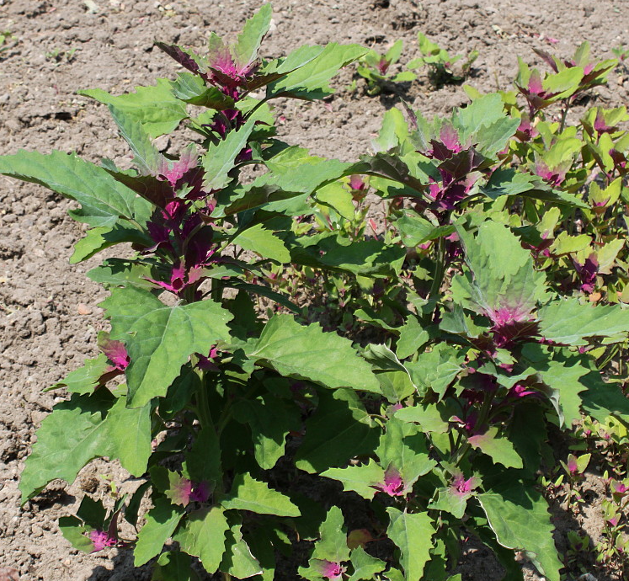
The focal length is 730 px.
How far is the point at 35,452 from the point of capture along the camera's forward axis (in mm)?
2419

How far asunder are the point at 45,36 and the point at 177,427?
312 centimetres

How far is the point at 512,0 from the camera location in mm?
5424

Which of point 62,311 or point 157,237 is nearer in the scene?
point 157,237

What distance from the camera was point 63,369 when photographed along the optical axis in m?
3.45

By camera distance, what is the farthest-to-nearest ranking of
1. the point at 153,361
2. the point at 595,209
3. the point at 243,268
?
the point at 595,209
the point at 243,268
the point at 153,361

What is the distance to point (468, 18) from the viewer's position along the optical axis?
5.24m

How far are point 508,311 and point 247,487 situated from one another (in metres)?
1.07

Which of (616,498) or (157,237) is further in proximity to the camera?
(616,498)

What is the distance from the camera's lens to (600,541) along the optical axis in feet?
10.2

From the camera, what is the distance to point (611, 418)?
3.26 meters

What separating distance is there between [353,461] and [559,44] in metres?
3.43

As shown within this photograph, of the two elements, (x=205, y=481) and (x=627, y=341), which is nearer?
(x=205, y=481)

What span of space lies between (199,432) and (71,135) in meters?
2.45

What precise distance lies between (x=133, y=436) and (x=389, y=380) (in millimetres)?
1011

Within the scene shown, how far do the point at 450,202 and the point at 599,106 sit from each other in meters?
2.27

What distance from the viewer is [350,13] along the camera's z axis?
520 cm

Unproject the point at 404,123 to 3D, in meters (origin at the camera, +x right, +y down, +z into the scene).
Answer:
(0.46, -0.86, 3.74)

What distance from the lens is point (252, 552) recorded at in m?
2.68

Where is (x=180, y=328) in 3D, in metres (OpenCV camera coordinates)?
(-0.37, 0.11, 2.02)

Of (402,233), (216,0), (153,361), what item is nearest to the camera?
(153,361)

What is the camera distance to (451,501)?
91.2 inches

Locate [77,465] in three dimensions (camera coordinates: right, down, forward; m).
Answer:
(-0.77, 0.57, 2.34)
